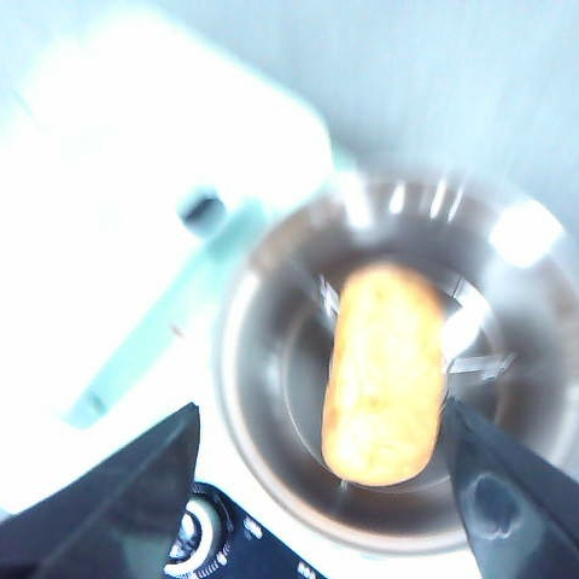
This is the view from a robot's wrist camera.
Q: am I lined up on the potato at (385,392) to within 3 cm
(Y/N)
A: N
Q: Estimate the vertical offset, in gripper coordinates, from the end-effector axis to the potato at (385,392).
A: Move the gripper 0.043 m down.
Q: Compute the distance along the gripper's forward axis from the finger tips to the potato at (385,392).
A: Roughly 0.079 m ahead of the tips.
